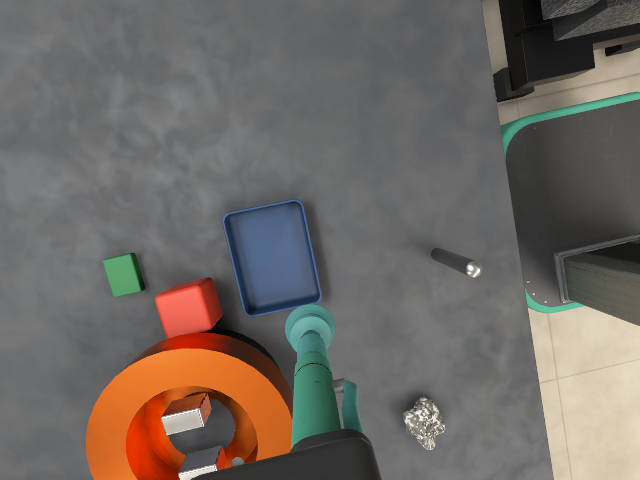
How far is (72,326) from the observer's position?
402 millimetres

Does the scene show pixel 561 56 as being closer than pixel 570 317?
Yes

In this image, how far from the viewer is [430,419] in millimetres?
413

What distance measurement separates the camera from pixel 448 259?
363 mm

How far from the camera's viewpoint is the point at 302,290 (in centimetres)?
40.5

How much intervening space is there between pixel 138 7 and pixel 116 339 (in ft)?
1.214

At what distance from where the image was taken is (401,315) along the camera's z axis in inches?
16.52

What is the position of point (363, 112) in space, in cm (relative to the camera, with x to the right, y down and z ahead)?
(4.9, -14.4, 38.9)

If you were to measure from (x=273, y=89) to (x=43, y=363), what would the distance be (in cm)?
41.7

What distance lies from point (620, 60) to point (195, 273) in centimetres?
149.7

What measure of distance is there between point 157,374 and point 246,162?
23.5 centimetres

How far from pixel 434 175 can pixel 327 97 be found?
0.152 meters

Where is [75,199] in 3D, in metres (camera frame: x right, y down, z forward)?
(-0.274, -0.045, 0.386)

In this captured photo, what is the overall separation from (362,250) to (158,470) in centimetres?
32.1

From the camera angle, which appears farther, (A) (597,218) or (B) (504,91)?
(B) (504,91)

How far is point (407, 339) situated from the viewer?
16.67 inches

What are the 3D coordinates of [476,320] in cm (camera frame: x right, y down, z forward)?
(19.3, 9.9, 42.5)

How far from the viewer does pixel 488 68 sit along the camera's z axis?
0.390m

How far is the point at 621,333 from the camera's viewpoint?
1252 millimetres

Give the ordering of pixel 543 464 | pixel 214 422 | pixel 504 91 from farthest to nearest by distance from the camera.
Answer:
pixel 504 91 → pixel 543 464 → pixel 214 422

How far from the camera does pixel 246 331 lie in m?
0.413

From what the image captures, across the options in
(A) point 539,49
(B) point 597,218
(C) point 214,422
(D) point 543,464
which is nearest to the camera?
(C) point 214,422

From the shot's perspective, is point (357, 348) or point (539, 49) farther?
point (539, 49)
